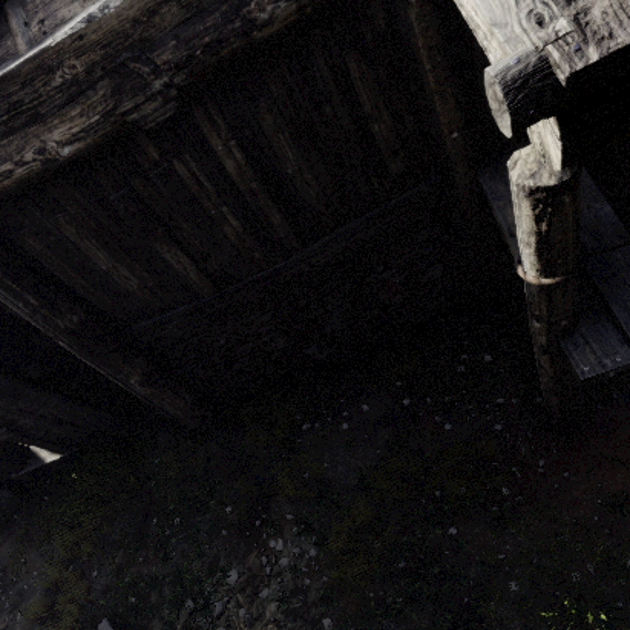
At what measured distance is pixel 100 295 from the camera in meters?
6.16

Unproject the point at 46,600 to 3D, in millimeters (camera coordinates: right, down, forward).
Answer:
(-4021, 4368, 7680)

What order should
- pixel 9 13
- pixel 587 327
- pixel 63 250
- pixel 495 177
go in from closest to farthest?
pixel 587 327
pixel 9 13
pixel 495 177
pixel 63 250

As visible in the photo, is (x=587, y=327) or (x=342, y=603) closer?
(x=587, y=327)

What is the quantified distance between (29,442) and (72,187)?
5113 mm

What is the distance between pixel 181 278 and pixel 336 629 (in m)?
4.57

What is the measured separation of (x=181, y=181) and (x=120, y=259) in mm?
1278

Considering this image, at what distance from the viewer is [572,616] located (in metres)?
4.40

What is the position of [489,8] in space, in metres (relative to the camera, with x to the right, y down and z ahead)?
(0.89, -1.53, 2.48)

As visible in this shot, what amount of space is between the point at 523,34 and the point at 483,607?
543 centimetres

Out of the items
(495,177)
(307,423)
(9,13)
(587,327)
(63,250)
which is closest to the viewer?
(587,327)

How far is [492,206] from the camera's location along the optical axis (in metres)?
5.13

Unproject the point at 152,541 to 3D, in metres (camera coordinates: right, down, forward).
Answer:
(-2.40, 3.45, 7.50)

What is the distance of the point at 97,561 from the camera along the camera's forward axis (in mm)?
7693

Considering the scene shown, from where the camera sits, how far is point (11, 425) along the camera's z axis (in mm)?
7895

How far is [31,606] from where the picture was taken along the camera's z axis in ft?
24.2

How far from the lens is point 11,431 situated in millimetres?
7931

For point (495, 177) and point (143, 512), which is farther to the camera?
point (143, 512)

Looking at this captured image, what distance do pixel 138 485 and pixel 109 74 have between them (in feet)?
20.4

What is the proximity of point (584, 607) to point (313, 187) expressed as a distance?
5.03 metres

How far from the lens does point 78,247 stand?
5.62 metres

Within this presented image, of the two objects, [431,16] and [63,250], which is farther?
[63,250]

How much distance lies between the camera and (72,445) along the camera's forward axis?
8625 mm
